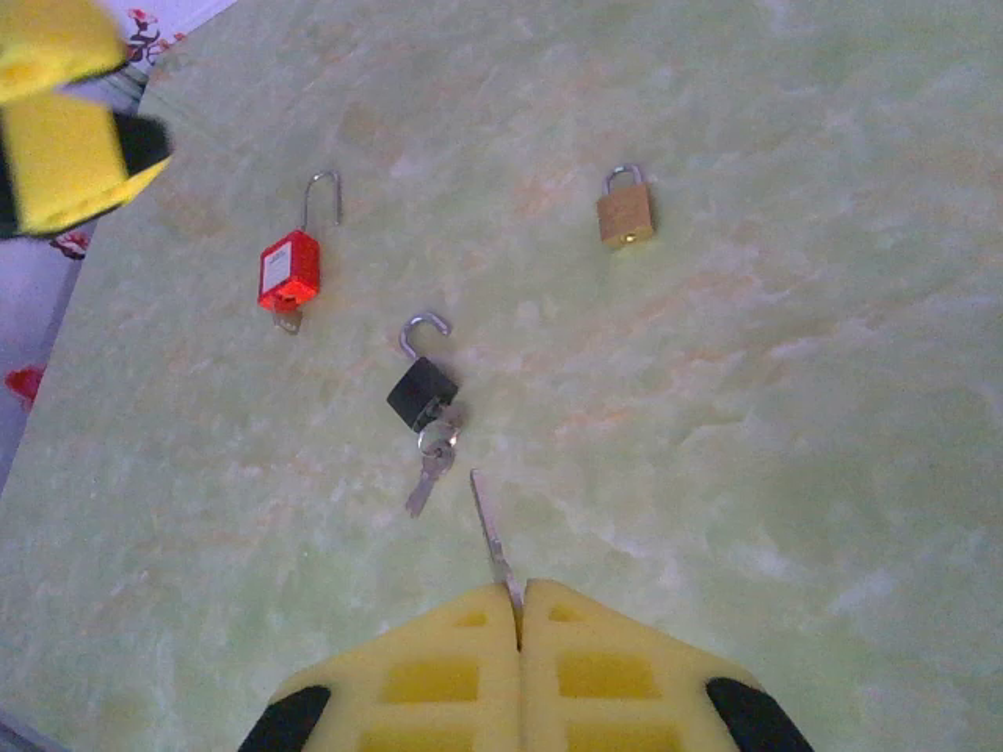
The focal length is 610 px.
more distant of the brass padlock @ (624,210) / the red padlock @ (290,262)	the red padlock
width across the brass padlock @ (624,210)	2.4 centimeters
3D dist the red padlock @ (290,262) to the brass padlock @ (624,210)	23.0 centimeters
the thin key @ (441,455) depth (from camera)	30.8 centimeters
